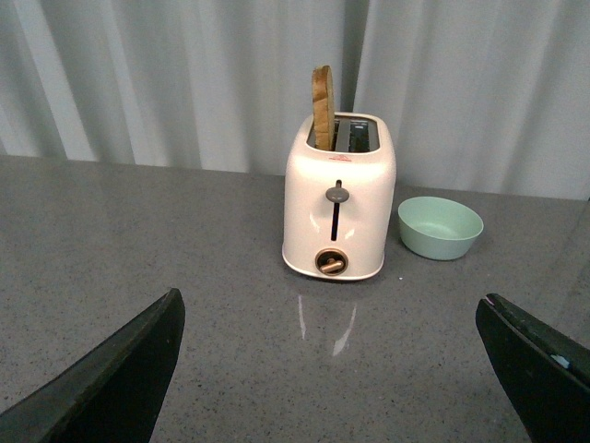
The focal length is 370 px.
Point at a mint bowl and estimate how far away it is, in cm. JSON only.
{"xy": [439, 228], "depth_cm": 59.0}
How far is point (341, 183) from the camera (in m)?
0.388
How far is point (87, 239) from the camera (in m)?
0.561
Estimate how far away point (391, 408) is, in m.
0.328
